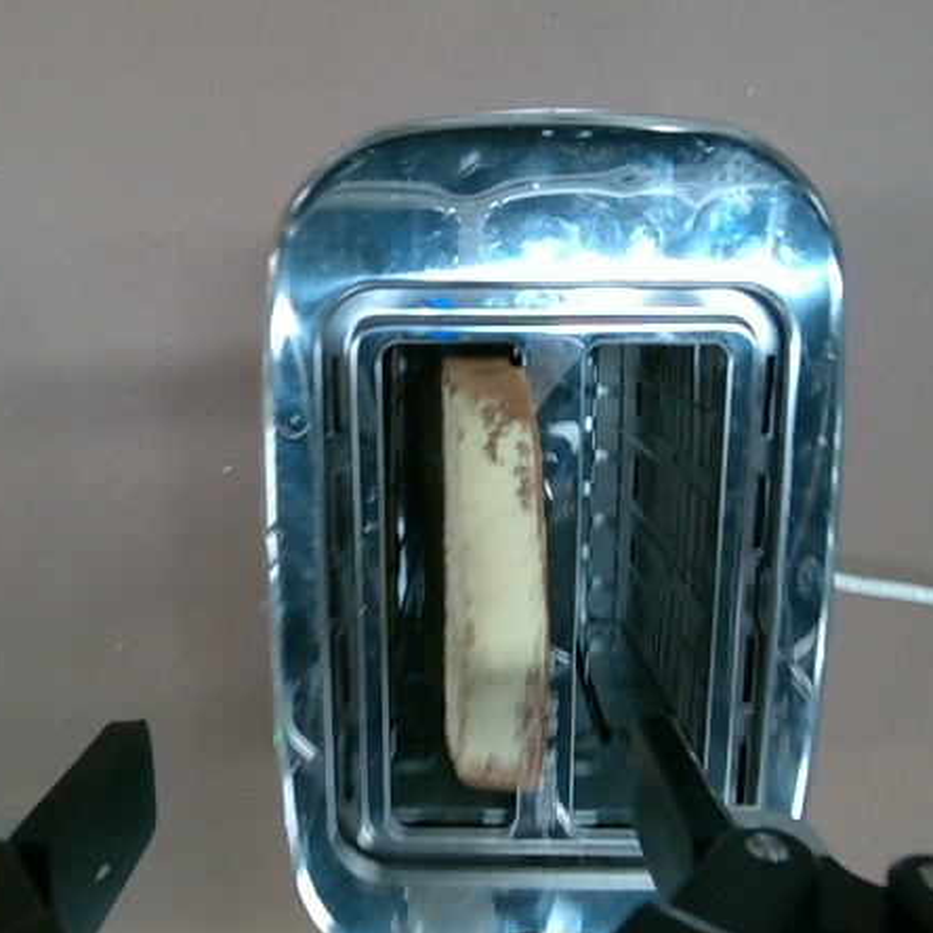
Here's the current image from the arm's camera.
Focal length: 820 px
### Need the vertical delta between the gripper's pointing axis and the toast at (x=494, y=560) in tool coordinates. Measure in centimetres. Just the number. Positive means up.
+3.1

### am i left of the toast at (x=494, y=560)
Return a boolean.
true

